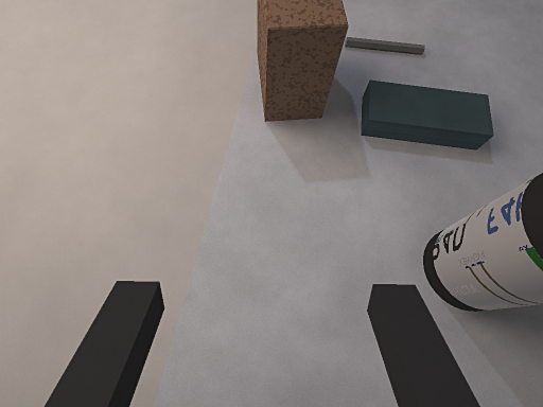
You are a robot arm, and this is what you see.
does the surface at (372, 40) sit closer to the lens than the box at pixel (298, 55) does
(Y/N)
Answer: N
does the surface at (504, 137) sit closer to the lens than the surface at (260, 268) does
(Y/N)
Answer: N
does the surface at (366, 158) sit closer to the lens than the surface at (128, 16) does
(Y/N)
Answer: Y
